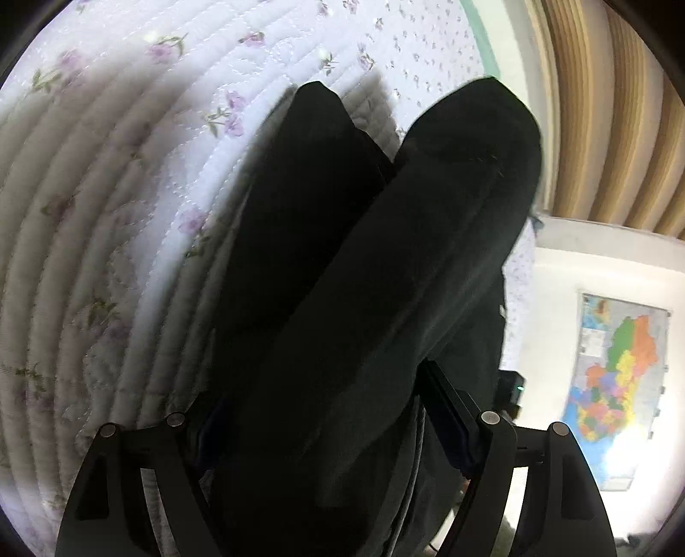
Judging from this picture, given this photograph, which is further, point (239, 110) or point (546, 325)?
point (546, 325)

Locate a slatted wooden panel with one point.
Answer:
(604, 128)

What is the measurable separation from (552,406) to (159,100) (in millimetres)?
1318

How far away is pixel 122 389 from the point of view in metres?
0.08

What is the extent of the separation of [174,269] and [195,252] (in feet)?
0.04

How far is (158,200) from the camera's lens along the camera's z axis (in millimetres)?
78

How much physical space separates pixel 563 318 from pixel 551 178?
59.1 cm

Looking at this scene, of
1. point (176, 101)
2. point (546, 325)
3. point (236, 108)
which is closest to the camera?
point (176, 101)

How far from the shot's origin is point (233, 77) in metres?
0.08

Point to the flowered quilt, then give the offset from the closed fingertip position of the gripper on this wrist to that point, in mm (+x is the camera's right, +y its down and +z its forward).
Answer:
(129, 214), offset (-74, -63, -60)

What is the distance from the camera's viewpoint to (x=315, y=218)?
109 mm

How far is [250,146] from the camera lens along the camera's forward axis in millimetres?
100

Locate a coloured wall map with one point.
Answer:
(617, 386)

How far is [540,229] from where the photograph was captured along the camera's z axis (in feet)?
2.67

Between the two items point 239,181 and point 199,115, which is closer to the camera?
point 199,115

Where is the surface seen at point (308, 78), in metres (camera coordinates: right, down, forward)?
(-0.015, -0.114, 0.106)

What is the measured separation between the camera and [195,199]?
90 mm

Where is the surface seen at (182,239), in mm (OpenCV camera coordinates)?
(-60, -21, 90)

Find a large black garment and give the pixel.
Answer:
(385, 266)

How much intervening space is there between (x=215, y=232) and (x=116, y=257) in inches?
1.71

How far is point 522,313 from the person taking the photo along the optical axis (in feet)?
2.51
